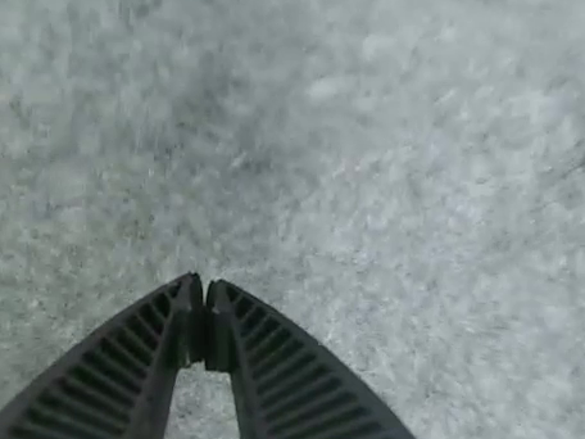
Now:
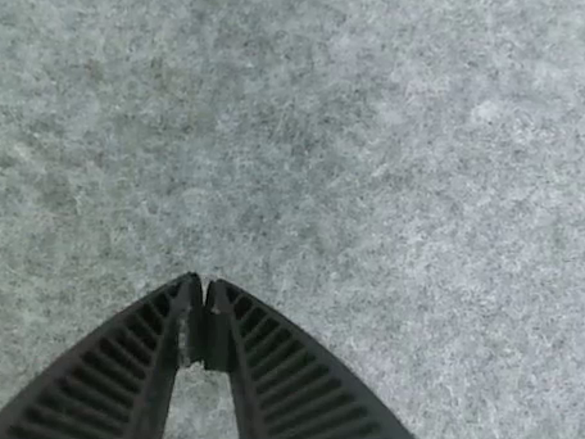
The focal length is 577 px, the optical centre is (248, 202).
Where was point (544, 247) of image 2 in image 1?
[403, 199]
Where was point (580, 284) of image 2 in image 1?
[442, 226]
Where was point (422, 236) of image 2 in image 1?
[289, 211]
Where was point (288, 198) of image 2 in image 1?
[158, 200]
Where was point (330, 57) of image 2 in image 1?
[175, 66]
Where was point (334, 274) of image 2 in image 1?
[213, 260]
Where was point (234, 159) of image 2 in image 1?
[102, 175]
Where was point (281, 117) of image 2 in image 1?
[139, 128]
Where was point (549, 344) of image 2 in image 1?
[423, 285]
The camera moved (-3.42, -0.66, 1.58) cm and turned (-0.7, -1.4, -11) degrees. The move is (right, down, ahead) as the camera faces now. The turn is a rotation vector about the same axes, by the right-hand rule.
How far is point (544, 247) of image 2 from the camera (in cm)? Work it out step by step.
Same point in image 1: (403, 199)
Lens distortion: small
Corrected for the turn = (403, 199) rotated by (0.7, 1.4, 11) degrees = (416, 223)
Shift in x = 416 − 544 = -128 px
Pixels from centre = 416 − 248 = 168 px
Depth = (focal length × move right − pixels from centre × move ahead) / shift = (577 × (-3.42) − 168 × 1.58) / (-128) = (-1973.34 − 265.44) / (-128) = -2238.78 / (-128) = 17.5 cm
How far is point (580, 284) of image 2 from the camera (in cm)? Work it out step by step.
Same point in image 1: (442, 226)
Lens distortion: small
Corrected for the turn = (442, 226) rotated by (0.7, 1.4, 11) degrees = (450, 257)
Shift in x = 450 − 580 = -130 px
Pixels from centre = 450 − 248 = 202 px
Depth = (focal length × move right − pixels from centre × move ahead) / shift = (577 × (-3.42) − 202 × 1.58) / (-130) = (-1973.34 − 319.16) / (-130) = -2292.5 / (-130) = 17.6 cm
